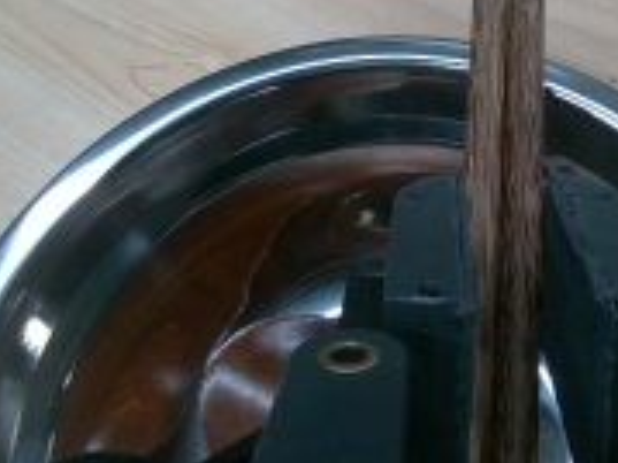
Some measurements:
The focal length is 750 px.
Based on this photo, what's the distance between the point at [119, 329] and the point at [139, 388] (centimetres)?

~1.4 cm

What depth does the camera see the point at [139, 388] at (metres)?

~0.135 m

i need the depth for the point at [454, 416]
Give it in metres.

~0.077 m

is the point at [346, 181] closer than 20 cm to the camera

Yes

